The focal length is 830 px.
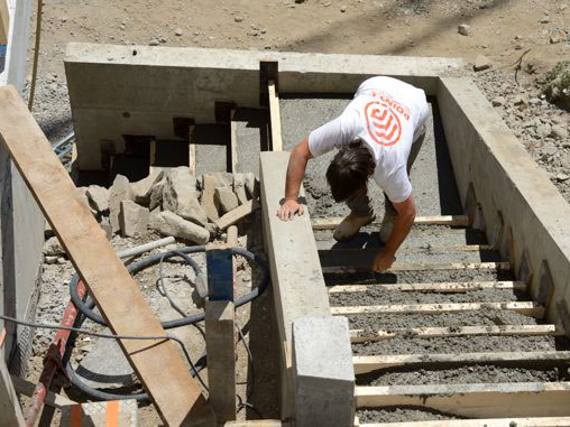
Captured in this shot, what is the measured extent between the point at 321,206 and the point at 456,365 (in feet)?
8.69

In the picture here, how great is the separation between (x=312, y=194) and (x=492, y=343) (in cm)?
260

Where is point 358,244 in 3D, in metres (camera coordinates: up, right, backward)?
(-0.26, 0.60, -6.80)

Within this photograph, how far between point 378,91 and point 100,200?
10.6ft

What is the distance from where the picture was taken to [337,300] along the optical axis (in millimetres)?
5846

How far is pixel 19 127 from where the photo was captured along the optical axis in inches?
221

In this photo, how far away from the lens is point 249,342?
652cm

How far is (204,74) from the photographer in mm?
8374

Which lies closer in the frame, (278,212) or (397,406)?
(397,406)

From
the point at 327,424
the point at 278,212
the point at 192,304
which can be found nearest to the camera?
the point at 327,424

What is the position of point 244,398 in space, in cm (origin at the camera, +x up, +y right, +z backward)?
(-137, -30, -616)

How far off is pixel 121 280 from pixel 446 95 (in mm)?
4271

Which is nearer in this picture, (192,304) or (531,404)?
(531,404)

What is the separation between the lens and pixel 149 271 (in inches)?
284

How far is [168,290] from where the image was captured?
701cm

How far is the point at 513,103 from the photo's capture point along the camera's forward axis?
821cm

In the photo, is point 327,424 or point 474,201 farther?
point 474,201

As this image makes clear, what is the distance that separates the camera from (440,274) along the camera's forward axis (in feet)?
20.5

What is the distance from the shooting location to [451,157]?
309 inches

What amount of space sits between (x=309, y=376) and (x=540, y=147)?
4.47 meters

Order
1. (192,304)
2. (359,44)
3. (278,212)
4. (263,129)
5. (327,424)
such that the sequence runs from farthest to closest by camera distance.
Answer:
(359,44)
(263,129)
(192,304)
(278,212)
(327,424)

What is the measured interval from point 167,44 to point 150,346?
7.42 m

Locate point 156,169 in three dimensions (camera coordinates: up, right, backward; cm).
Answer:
(47, -137, -891)
